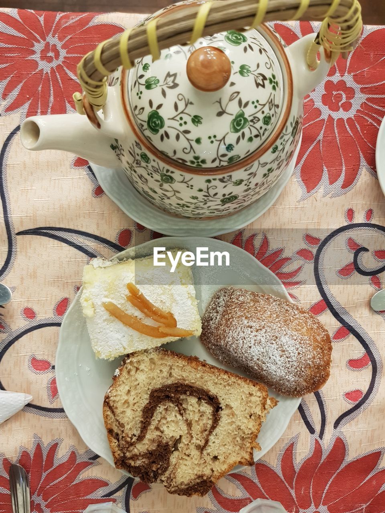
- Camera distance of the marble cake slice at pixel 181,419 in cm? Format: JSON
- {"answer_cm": 49.4}
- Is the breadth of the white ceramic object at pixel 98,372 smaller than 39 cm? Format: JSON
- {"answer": true}
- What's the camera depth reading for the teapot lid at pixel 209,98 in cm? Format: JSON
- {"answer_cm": 35.1}
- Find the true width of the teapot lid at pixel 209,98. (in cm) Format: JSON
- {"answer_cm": 9.0}
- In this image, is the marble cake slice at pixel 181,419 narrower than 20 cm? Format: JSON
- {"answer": true}
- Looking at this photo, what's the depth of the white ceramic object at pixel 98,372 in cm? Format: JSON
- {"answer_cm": 50.0}
